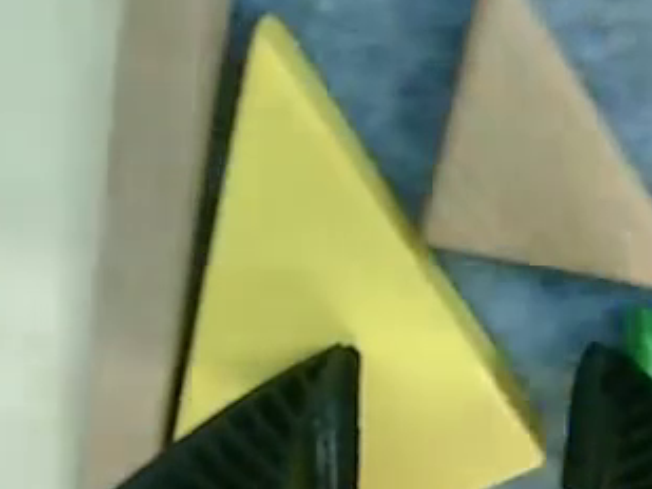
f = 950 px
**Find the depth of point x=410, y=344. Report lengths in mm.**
117 millimeters

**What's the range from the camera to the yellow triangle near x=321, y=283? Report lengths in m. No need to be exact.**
0.11 meters

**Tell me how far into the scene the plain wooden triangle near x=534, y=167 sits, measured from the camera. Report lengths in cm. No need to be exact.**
10 centimeters

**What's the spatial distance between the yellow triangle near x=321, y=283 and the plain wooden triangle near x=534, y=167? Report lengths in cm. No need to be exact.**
3 centimeters

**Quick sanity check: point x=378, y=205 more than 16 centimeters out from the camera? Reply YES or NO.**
NO

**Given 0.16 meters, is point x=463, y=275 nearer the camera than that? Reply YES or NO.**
YES

